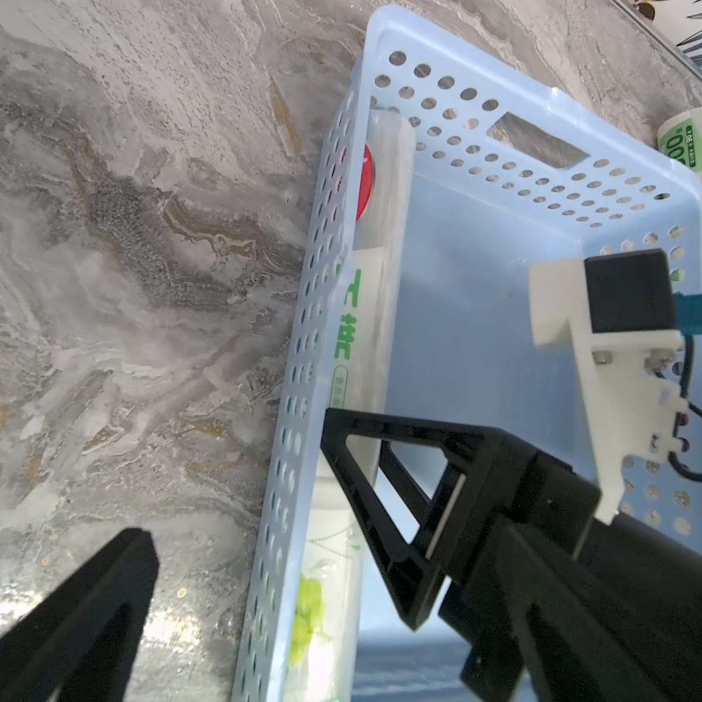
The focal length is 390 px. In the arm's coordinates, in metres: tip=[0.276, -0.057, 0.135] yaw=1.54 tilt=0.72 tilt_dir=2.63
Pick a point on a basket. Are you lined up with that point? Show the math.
Basket: at (476, 183)
Where the gripper would land if lowered vertically: (240, 467)
Offset right in the picture ≈ 0.152 m
Offset up in the picture ≈ 0.171 m
Picture right, in the arm's axes = (cos(yaw), sin(yaw)) = (cos(1.54), sin(1.54)) = (0.031, 1.000)
Picture up, in the arm's axes = (-sin(yaw), cos(yaw)) = (-1.000, 0.031)
Move = offset right * picture right + offset up * picture up = 0.152 * (0.031, 1.000) + 0.171 * (-1.000, 0.031) = (-0.166, 0.157) m
Goal = tip + move = (0.276, -0.057) + (-0.166, 0.157) = (0.110, 0.100) m
Distance to move = sqrt((-0.166)^2 + 0.157^2) = 0.228 m
Lined up (within 0.02 m)? 0.228 >= 0.02, so no
